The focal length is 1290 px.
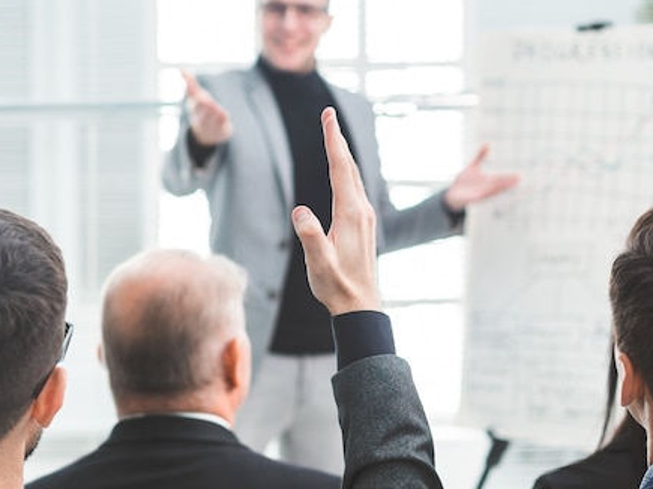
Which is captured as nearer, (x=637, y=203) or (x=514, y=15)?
(x=637, y=203)

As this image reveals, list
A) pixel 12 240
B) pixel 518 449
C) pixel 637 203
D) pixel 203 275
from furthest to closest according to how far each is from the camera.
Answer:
pixel 518 449 → pixel 637 203 → pixel 203 275 → pixel 12 240

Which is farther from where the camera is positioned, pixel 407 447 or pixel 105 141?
pixel 105 141

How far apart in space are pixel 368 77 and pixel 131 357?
287 centimetres

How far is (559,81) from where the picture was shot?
3497 mm

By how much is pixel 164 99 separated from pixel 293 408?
5.29 feet

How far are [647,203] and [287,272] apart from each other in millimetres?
977

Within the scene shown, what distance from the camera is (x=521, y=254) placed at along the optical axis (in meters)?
3.50

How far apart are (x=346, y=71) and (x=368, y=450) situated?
362 centimetres

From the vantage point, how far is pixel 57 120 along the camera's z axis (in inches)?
170

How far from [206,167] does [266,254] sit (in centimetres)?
28

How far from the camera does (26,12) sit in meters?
4.59

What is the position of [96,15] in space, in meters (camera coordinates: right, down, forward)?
(-0.81, -0.80, 4.56)

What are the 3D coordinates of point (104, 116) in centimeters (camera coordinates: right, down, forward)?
(-73, -42, 428)

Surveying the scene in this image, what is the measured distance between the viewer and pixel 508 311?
3508mm

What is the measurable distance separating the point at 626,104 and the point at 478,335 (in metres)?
0.74

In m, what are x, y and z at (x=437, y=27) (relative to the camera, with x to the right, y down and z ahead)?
(0.40, -0.78, 4.64)

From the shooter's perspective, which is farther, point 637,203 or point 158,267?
point 637,203

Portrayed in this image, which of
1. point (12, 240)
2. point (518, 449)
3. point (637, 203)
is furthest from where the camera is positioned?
point (518, 449)

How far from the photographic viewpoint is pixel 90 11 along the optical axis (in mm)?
4562

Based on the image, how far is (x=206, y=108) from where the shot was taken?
10.6ft

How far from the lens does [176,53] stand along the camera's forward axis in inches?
182

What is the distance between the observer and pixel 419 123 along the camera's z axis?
171 inches
